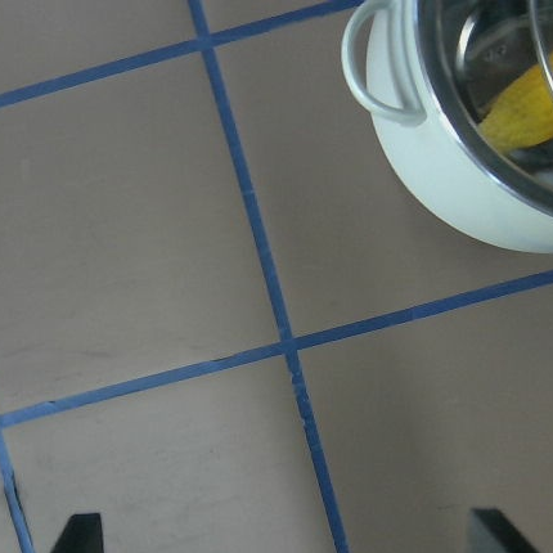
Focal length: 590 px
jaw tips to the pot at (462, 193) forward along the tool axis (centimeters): 21.1
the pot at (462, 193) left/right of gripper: right
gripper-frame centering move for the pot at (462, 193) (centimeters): right by 12.6, then up by 10.7
